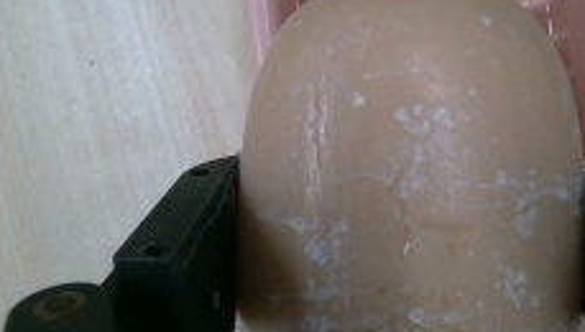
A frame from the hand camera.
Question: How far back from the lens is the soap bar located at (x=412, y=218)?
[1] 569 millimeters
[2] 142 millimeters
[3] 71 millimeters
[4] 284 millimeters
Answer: 3

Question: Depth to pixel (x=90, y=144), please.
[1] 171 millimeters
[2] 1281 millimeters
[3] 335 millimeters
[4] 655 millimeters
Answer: 1

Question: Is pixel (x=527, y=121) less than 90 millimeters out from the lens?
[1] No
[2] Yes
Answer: 2

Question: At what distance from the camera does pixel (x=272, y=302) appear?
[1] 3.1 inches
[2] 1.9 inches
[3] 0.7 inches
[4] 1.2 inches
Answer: 1

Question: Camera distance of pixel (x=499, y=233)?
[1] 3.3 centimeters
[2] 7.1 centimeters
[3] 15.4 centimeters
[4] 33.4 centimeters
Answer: 2

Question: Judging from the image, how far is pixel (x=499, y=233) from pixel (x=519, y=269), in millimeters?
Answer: 6 millimeters

